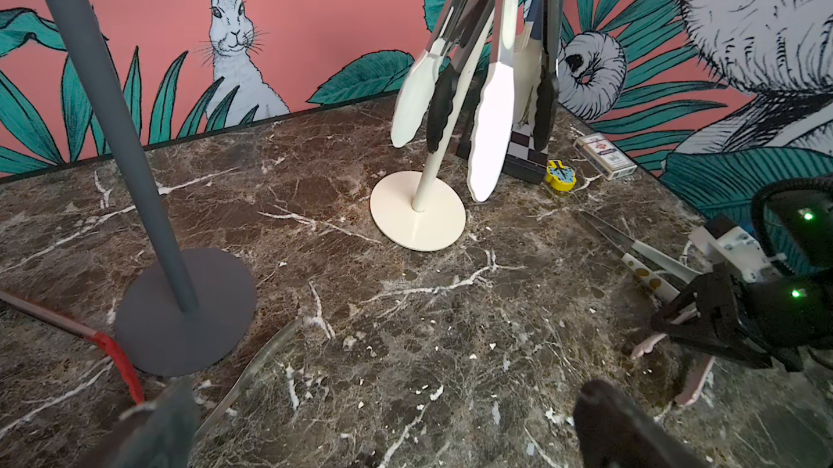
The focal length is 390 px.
### Work out how far left or right the bare dark rack at pixel (135, 142) is from the claw.
Left 17.2 cm.

### What's the approach distance from the fingertips to the bare dark rack at pixel (135, 142)?
~19.4 cm.

